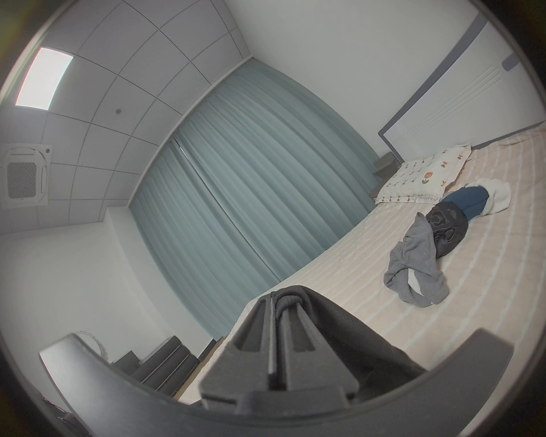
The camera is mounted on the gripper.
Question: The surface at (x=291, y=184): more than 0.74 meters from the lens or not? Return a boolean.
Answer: True

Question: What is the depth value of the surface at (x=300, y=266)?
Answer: 1.54 meters

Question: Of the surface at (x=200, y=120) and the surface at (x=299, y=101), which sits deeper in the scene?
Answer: The surface at (x=200, y=120)

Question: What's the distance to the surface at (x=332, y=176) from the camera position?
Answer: 1.42 meters

